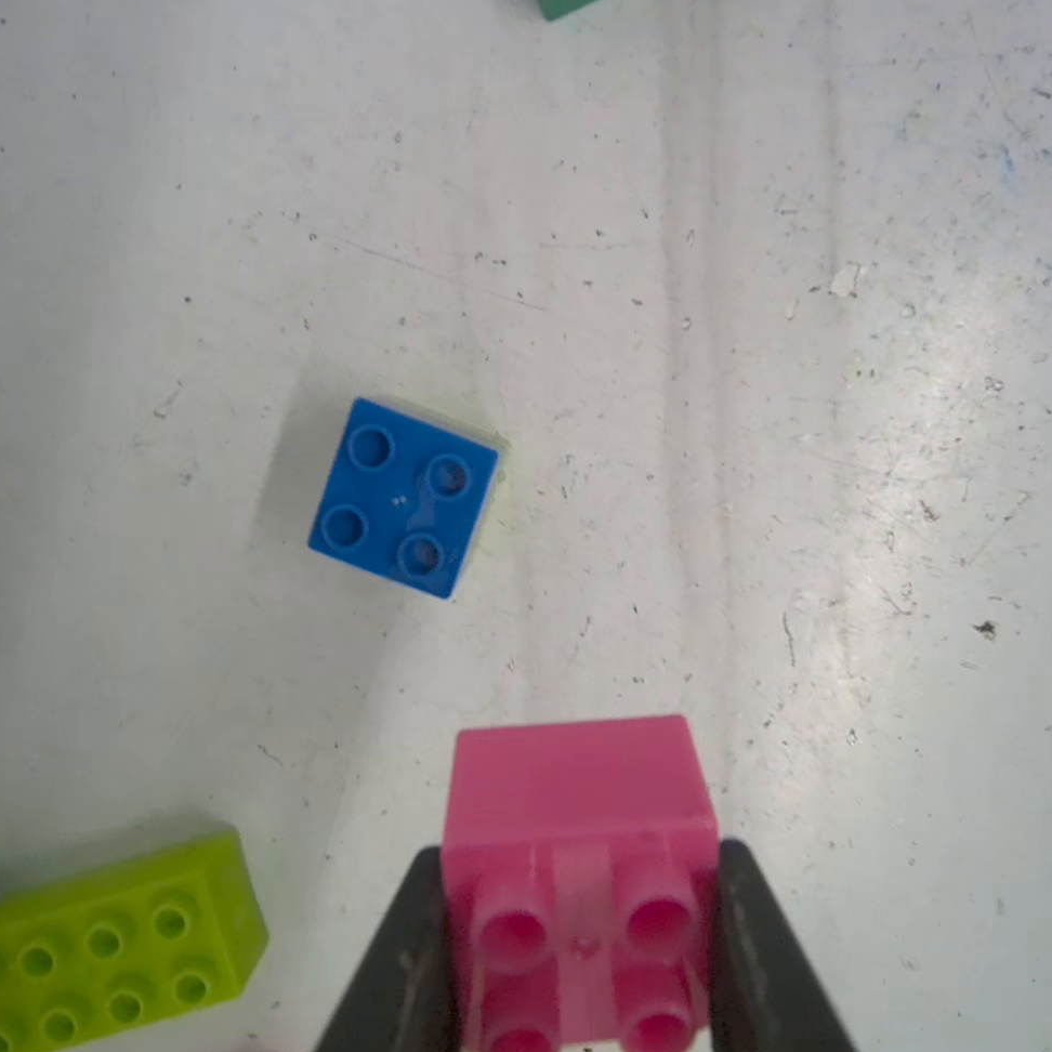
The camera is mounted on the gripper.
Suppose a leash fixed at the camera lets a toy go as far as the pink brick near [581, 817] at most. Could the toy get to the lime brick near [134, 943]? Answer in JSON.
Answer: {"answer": "no"}
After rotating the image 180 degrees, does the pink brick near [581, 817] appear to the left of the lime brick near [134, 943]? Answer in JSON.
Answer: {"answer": "yes"}
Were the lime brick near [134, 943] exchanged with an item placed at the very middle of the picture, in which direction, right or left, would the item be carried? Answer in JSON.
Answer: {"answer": "left"}
